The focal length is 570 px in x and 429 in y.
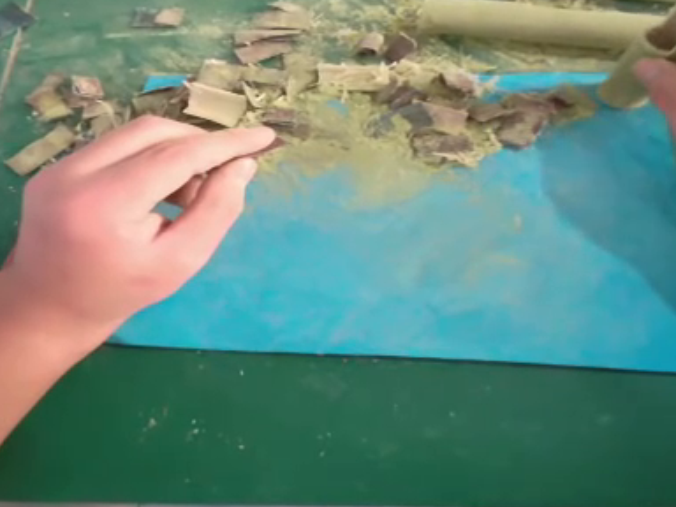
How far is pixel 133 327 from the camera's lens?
0.943ft

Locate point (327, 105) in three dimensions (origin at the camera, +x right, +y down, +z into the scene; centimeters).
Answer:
(-0.7, -11.3, 31.7)

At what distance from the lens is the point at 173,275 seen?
227 mm

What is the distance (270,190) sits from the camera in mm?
306

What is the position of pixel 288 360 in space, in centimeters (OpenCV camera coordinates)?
(-2.4, 6.4, 27.9)

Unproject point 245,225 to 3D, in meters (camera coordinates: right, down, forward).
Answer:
(-0.050, -0.021, 0.302)

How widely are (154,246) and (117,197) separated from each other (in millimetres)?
30

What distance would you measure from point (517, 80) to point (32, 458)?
353 millimetres

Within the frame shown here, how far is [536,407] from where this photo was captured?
0.27 metres

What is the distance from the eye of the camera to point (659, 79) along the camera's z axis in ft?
0.85

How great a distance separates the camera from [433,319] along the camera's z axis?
281 millimetres

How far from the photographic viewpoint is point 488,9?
0.30 metres

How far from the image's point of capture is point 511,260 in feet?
0.95

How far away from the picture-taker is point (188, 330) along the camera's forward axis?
0.939 feet
